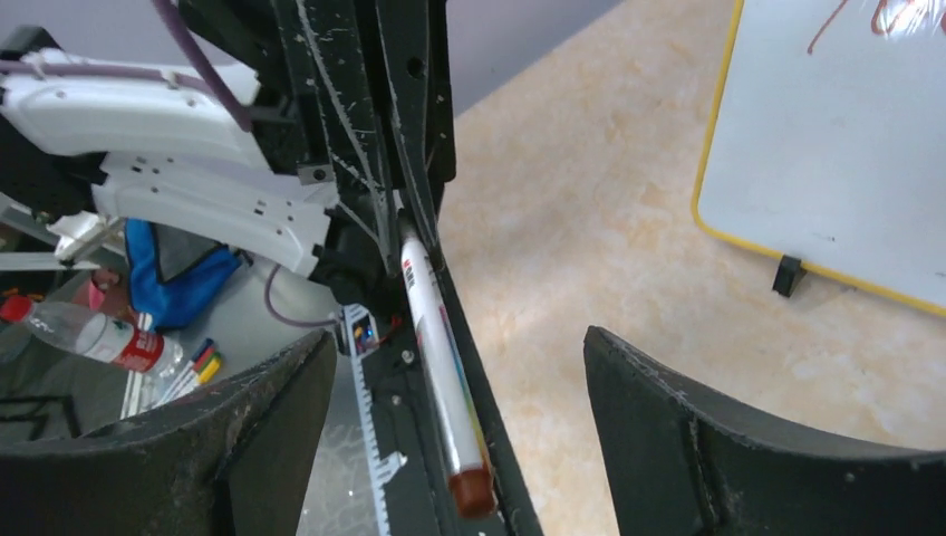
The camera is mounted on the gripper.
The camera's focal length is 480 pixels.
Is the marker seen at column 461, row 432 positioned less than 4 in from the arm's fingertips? yep
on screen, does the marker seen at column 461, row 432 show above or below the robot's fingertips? below
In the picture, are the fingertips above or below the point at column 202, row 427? above
